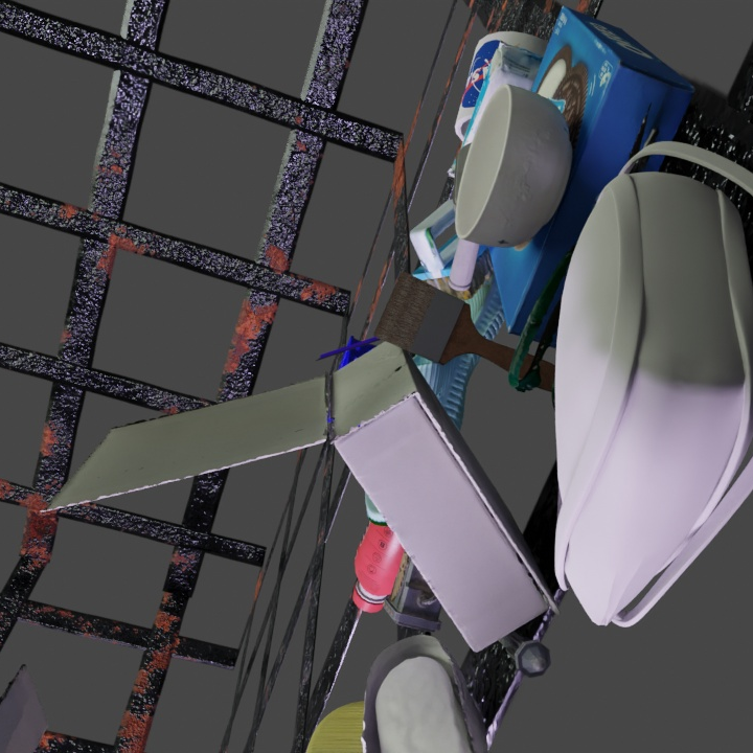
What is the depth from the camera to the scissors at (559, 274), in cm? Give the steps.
Edges: (638, 135), (520, 391)
Actual size across the view ≈ 17.2 cm
Apparent size = sqrt((638 - 520)^2 + (391 - 135)^2) = 282 px
Focal length ≈ 960 px
Distance from the camera = focal length * actual size / apparent size = 960 * 17.2 / 282 = 58.6 cm
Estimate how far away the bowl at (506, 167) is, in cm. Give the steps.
Edges: (540, 95), (489, 247)
Actual size across the view ≈ 10.5 cm
Apparent size = sqrt((540 - 489)^2 + (247 - 95)^2) = 160 px
Distance from the camera = focal length * actual size / apparent size = 960 * 10.5 / 160 = 63.0 cm
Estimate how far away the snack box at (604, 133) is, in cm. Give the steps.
Edges: (628, 34), (512, 334)
Actual size across the view ≈ 24.3 cm
Apparent size = sqrt((628 - 512)^2 + (334 - 34)^2) = 322 px
Distance from the camera = focal length * actual size / apparent size = 960 * 24.3 / 322 = 72.4 cm
